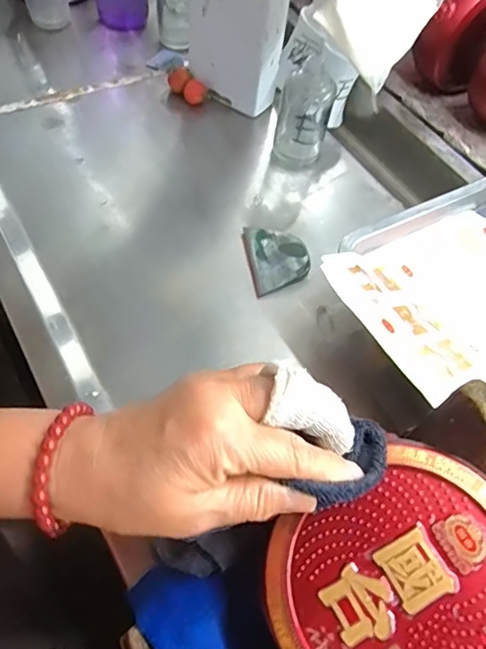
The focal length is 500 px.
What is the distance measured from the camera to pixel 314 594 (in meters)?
0.25

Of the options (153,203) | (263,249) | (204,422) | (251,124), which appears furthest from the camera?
(153,203)

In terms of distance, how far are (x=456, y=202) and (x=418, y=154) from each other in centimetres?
13.9

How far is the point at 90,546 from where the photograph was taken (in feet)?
1.54

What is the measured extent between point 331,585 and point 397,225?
0.32m

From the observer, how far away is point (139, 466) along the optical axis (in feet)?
0.72

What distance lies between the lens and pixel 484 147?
0.59m

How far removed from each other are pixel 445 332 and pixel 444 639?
0.769 ft

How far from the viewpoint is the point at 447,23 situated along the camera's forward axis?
22.09 inches

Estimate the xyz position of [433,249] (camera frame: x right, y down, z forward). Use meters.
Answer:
(0.174, -0.068, 0.454)

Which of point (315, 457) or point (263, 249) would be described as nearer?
point (315, 457)

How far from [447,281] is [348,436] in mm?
245

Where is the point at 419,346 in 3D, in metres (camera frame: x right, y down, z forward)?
(0.131, 0.016, 0.370)

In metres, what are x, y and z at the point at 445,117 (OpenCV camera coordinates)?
(0.248, -0.253, 0.610)

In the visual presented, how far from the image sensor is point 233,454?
21.8 cm

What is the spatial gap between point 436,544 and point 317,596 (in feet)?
0.21

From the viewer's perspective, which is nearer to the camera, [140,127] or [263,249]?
[263,249]

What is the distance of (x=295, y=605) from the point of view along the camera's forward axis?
0.25 m

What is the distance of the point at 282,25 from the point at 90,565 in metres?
0.59

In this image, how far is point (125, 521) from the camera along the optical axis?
0.22 meters

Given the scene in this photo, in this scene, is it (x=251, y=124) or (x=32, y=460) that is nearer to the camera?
(x=32, y=460)

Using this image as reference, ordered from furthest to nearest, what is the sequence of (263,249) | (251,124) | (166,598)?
(251,124)
(263,249)
(166,598)

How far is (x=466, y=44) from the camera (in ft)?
1.91
